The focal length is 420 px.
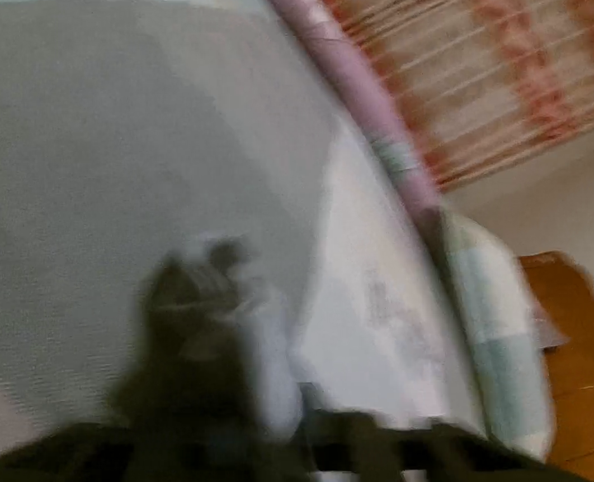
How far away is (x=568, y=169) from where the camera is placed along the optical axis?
2412 millimetres

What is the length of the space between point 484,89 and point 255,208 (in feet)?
8.402

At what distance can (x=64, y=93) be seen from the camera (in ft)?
0.406

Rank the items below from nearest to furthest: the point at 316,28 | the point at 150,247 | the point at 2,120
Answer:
the point at 2,120 → the point at 150,247 → the point at 316,28

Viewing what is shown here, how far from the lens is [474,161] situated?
250.5 cm

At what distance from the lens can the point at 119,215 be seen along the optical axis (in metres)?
0.125

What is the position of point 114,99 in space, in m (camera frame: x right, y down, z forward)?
(-0.071, -0.059, 0.149)

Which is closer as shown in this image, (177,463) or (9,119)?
(177,463)

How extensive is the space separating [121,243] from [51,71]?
72 millimetres

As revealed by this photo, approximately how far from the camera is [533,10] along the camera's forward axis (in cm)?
197.0

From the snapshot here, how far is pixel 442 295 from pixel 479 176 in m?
1.952

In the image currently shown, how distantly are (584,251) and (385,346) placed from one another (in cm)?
207.3

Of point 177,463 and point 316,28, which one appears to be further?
point 316,28

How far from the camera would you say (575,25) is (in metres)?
1.952

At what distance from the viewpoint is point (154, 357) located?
10.8 centimetres

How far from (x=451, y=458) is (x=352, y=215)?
0.359 m

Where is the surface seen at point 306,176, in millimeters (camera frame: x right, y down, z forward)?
(8, -51, 328)

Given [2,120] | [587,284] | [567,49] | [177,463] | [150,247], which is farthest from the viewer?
[567,49]

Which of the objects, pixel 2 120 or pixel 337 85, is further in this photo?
pixel 337 85

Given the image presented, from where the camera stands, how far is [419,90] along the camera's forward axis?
92.01 inches

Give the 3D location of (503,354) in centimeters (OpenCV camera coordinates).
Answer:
(47.2, 24.1, 83.5)

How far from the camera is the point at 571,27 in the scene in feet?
6.448

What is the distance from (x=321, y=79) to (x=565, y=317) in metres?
1.361
